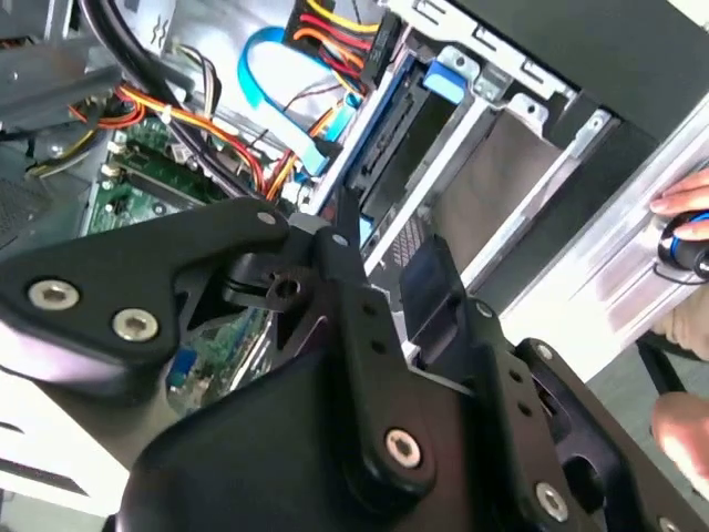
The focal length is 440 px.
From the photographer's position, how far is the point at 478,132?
332 millimetres

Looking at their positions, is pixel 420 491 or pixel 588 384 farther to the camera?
pixel 588 384

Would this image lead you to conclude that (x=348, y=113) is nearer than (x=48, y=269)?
No

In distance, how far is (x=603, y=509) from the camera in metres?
0.089

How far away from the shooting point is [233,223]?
0.101m

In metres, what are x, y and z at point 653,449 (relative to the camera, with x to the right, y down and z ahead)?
(1.288, 0.800, 1.864)

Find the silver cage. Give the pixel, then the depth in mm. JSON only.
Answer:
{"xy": [520, 167], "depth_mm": 245}

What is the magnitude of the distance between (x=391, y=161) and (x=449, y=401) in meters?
0.133

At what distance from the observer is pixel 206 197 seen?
327 millimetres

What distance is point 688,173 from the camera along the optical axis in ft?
1.157

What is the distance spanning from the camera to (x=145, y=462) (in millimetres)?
55

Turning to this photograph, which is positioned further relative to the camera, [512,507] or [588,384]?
[588,384]

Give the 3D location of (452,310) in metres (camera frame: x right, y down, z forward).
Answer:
(0.028, 0.013, 0.125)

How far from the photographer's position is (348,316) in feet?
0.283

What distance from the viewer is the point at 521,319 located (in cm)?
43.8

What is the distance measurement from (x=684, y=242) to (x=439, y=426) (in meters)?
0.369

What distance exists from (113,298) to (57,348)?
0.037 feet

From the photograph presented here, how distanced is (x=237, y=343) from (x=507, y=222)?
32.0 cm
